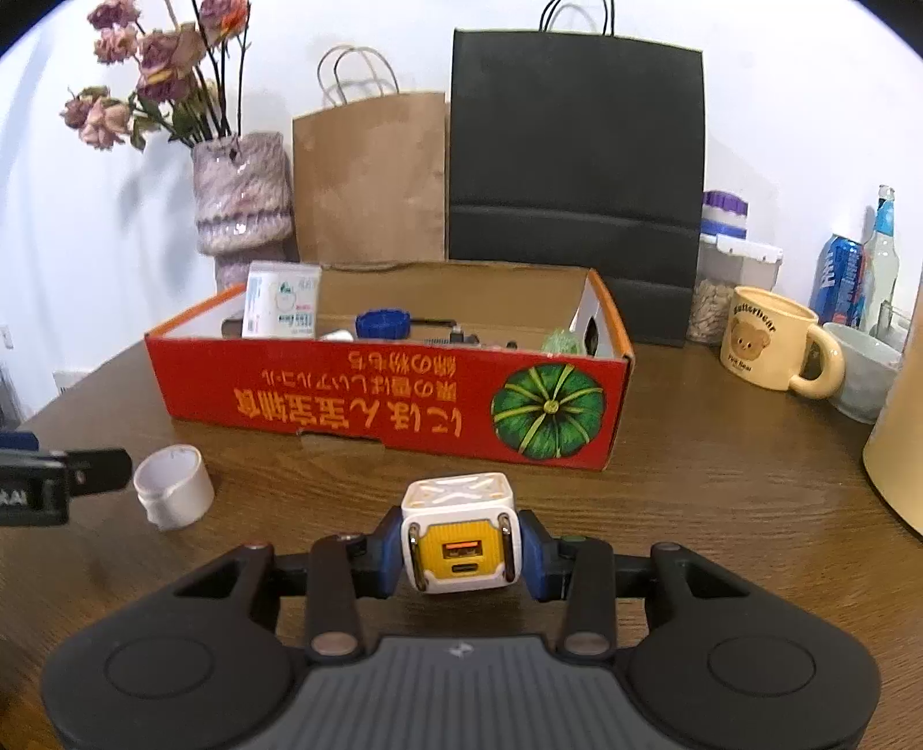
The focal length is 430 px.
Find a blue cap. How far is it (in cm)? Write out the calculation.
Position in the image: (376, 323)
Edges: (355, 324), (410, 324)
Span in the image = 410 − 355 = 55 px
True span ≈ 5.3 cm
Depth = focal length × true span / span in the image = 430 × 5.3 / 55 = 41.4 cm
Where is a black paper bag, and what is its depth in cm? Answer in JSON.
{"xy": [578, 147], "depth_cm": 33.8}
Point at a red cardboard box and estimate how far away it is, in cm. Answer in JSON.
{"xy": [524, 404], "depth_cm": 22.1}
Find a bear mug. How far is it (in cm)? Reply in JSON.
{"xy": [770, 332], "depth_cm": 30.9}
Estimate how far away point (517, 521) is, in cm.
12.4
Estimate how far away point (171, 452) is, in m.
0.209
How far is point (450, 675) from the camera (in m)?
0.050
